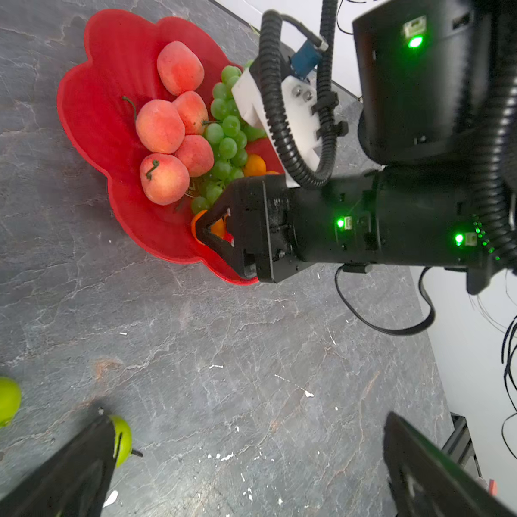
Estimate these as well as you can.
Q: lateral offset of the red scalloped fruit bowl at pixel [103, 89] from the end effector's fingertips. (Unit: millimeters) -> Left 120 millimeters
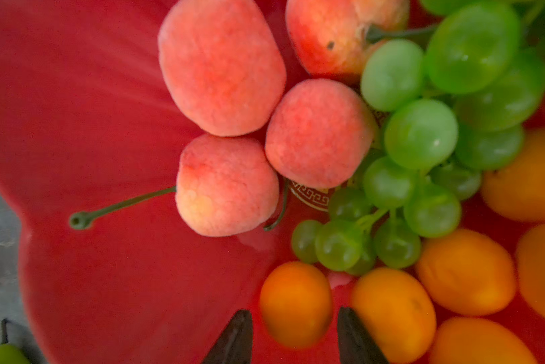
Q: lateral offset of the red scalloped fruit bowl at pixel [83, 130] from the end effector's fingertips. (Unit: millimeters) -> Left 87 millimeters
